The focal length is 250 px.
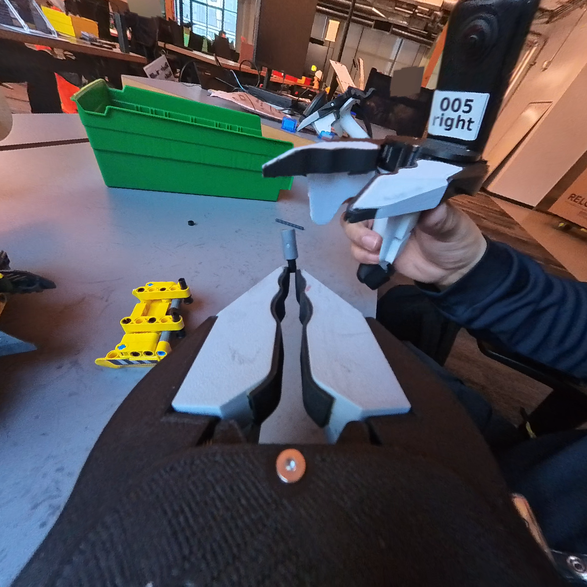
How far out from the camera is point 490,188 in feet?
15.03

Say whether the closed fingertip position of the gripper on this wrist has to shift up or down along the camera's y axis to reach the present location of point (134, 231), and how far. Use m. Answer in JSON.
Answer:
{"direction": "up", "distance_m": 0.059}

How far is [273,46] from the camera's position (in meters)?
1.03

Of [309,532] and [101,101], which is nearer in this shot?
[309,532]

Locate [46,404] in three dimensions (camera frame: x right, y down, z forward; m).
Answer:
(-0.148, 0.066, 0.147)

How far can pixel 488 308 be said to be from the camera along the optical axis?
0.813 ft

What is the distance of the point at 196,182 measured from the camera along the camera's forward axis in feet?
1.28

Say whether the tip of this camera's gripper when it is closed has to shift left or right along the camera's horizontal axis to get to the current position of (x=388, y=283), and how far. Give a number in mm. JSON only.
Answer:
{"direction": "right", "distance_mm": 588}

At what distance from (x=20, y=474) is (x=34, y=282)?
0.11 meters

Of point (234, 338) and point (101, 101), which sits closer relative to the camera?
point (234, 338)

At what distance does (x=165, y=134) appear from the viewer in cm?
33.3

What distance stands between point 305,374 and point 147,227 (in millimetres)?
315

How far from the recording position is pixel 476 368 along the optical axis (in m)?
1.24

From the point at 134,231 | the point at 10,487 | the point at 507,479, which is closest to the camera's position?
the point at 10,487

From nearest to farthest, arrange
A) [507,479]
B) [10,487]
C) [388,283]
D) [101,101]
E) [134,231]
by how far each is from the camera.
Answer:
[10,487], [507,479], [134,231], [101,101], [388,283]

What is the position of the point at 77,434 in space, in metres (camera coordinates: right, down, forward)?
(-0.123, 0.080, 0.140)

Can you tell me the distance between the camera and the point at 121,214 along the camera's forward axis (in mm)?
315

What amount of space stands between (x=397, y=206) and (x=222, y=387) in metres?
0.11

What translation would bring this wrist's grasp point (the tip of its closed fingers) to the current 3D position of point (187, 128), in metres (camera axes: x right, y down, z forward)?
(-0.145, -0.210, 0.184)

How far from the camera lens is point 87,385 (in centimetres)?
16.0

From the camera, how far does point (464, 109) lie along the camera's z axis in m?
0.18

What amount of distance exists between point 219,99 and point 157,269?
2.285 ft

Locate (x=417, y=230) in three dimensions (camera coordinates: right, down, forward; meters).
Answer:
(0.106, -0.053, 0.210)

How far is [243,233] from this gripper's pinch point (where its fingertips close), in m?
0.22

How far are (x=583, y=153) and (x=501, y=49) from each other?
6.03m

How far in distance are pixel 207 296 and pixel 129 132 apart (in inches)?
10.13
